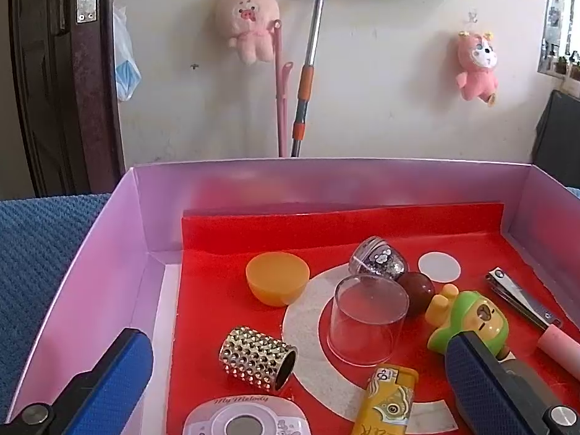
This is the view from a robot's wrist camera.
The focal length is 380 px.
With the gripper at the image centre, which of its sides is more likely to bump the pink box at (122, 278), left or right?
left
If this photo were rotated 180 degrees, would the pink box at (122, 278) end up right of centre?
yes
